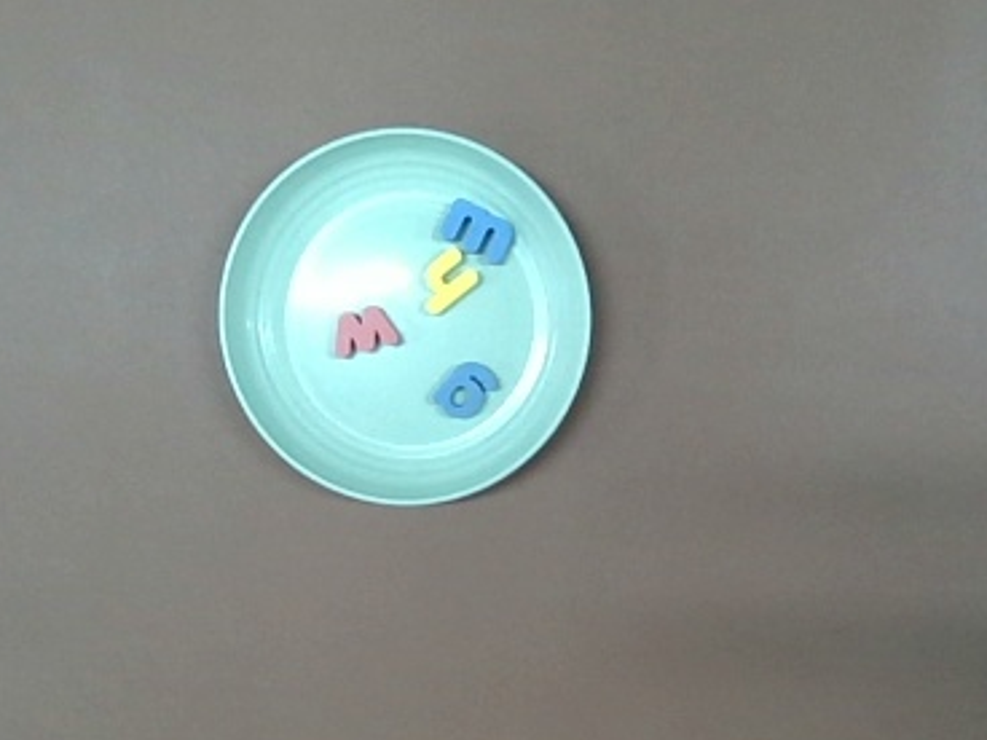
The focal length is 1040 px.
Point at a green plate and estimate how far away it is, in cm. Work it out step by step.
Position in the image: (288, 384)
Edges: (404, 130), (404, 505)
Span in pixels = 505 - 130 = 375 px
True span ≈ 20.0 cm
Distance from the camera = focal length · true span / span in pixels = 1040 · 20.0 / 375 = 55.5 cm
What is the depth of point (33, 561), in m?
0.605
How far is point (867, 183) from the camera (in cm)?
56.7
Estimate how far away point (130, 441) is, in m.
0.593
